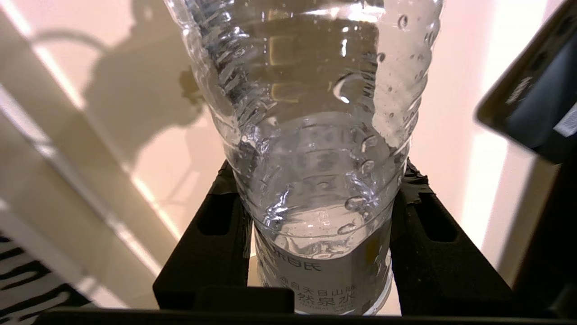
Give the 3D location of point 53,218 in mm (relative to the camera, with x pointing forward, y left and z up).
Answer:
(248, 205, -48)

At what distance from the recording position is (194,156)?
1.071ft

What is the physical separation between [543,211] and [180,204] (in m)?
0.46

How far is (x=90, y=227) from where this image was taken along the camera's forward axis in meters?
0.28

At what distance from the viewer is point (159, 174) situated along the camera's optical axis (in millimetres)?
334

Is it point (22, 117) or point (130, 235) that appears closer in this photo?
point (22, 117)

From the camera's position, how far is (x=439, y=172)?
267 millimetres

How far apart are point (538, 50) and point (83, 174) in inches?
15.86

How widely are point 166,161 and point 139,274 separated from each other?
0.13 m

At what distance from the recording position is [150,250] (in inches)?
13.68

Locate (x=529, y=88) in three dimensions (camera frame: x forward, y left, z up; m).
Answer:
(0.217, -0.182, 0.057)

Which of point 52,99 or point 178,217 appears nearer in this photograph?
point 52,99

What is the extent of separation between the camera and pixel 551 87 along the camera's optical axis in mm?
217

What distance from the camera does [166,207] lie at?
364mm

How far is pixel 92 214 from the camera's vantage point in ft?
0.94
